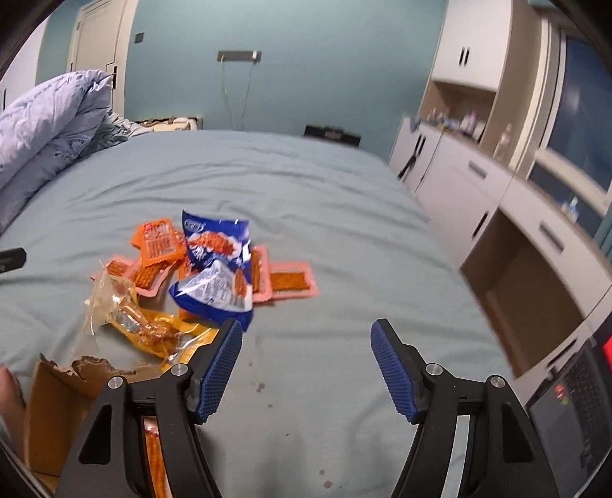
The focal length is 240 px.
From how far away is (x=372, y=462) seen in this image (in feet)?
0.541

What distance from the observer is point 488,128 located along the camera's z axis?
3.072ft

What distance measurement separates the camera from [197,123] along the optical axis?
160.8 centimetres

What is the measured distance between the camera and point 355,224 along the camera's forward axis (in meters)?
0.492

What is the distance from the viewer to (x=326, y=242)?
0.428 meters

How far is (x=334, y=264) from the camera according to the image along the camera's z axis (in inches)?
15.26

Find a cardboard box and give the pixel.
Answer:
(55, 417)

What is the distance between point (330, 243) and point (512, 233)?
1116mm

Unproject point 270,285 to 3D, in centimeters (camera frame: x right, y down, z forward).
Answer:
(-4.8, 4.9, 32.7)

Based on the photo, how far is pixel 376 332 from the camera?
0.104 m

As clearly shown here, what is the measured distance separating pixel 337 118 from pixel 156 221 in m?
1.711

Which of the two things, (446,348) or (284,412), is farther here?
(446,348)

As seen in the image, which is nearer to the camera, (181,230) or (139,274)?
(139,274)

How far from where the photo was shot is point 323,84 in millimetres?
1515

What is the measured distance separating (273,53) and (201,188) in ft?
5.091

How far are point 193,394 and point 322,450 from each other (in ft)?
0.625

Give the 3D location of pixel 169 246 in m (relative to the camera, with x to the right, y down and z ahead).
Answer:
(-0.199, -0.005, 0.317)

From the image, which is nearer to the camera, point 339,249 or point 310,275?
point 310,275
